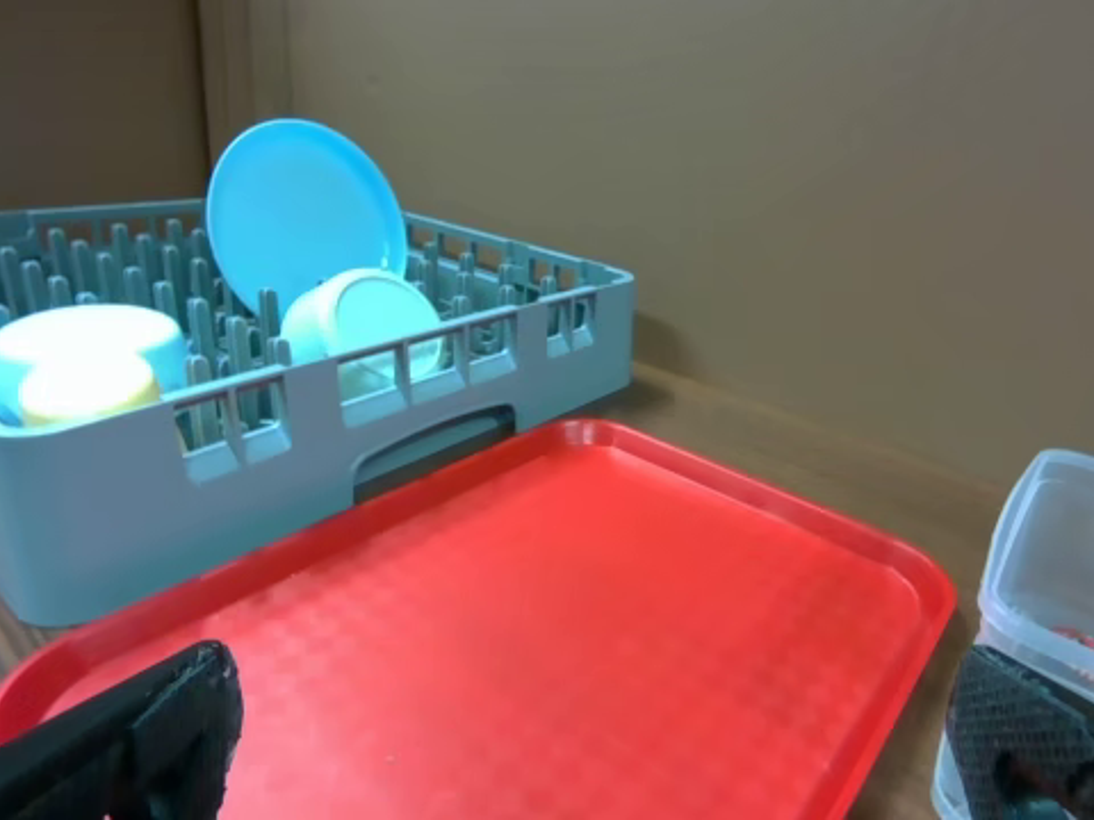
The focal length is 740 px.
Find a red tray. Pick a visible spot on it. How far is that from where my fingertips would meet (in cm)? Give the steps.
Where the fingertips would meet: at (593, 679), depth ≈ 9.5 cm
Red tray: at (589, 634), depth ≈ 37.5 cm
Ahead = object depth - fingertip depth = 37.5 - 9.5 = 28.0 cm
Right of the fingertips ≈ -0.3 cm
Down from the fingertips ≈ 8.0 cm
Straight-line distance = √(ahead² + right² + down²) = √(28.0² + (-0.3)² + 8.0²) = 29.1 cm
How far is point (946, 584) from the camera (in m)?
0.417
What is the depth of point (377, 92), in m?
0.873
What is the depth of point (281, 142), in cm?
59.6
